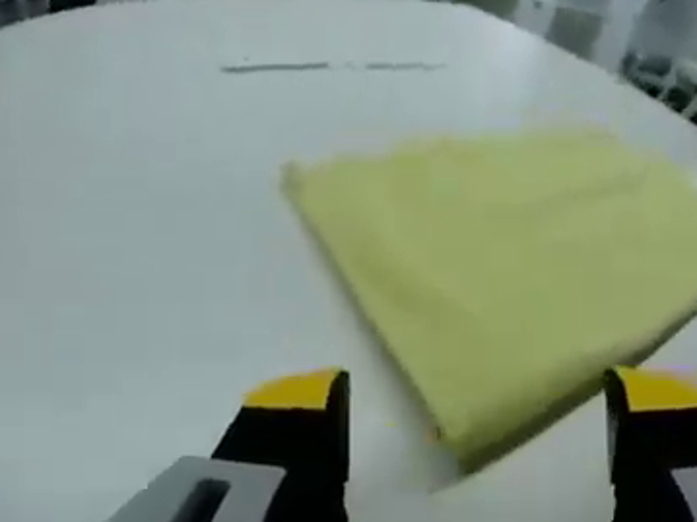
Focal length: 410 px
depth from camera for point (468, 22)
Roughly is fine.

32 inches

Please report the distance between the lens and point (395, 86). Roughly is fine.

17 inches

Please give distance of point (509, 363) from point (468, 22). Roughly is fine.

35 inches

